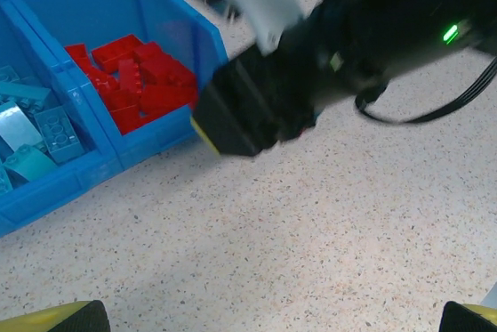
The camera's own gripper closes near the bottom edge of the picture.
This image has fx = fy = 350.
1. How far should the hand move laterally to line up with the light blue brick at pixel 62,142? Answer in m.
0.230 m to the left
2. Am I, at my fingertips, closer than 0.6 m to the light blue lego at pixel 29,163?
yep
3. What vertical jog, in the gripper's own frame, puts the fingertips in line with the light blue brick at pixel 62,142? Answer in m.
0.047 m down
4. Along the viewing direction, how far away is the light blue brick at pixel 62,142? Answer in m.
roughly 0.371 m
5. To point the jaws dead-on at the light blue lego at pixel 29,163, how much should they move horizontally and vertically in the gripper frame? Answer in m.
0.253 m to the left, 0.060 m down
